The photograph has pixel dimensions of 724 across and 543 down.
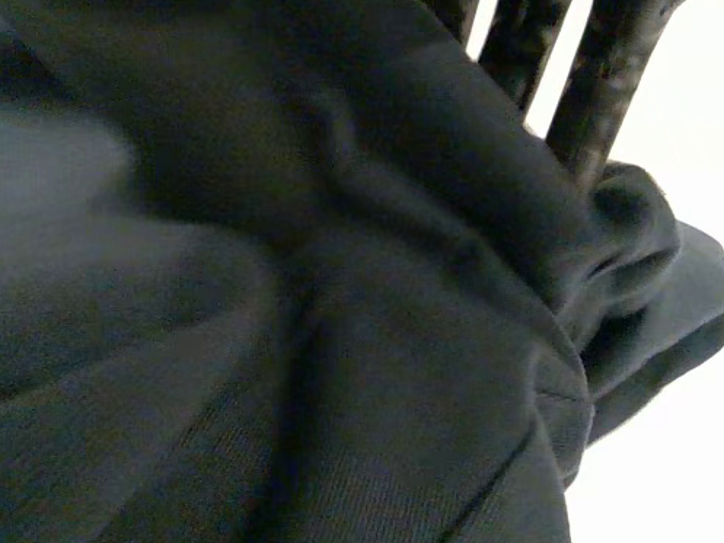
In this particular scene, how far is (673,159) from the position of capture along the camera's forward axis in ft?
1.95

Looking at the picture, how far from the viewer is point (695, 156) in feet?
1.92

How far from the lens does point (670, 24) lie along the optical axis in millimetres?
550

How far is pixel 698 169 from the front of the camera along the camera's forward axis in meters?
0.59

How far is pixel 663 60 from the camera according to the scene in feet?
1.85
